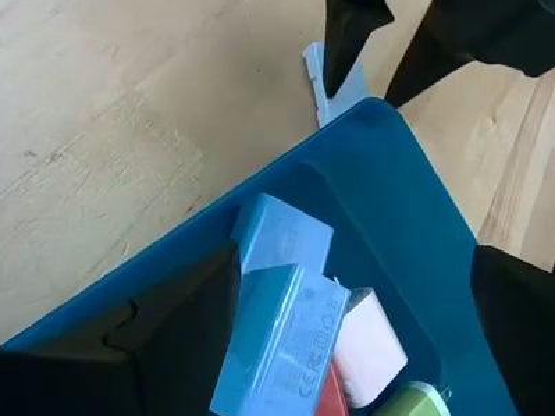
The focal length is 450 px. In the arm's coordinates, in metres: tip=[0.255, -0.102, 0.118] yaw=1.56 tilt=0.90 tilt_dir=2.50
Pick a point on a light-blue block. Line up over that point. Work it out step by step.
Light-blue block: at (280, 305)
Spot straight below the gripper: (172, 300)
Offset right in the picture: about 0.012 m
Offset up in the picture: about -0.006 m
Picture right, in the arm's axes = (cos(yaw), sin(yaw)) = (cos(1.56), sin(1.56)) = (0.011, 1.000)
Picture up, in the arm's axes = (-sin(yaw), cos(yaw)) = (-1.000, 0.011)
Move = offset right * picture right + offset up * picture up = 0.012 * (0.011, 1.000) + (-0.006) * (-1.000, 0.011) = (0.006, 0.012) m
Goal = tip + move = (0.255, -0.102) + (0.006, 0.012) = (0.261, -0.090) m
Length of the move = sqrt(0.006^2 + 0.012^2) = 0.013 m
Lined up already (within 0.02 m)? 0.013 < 0.02, so yes
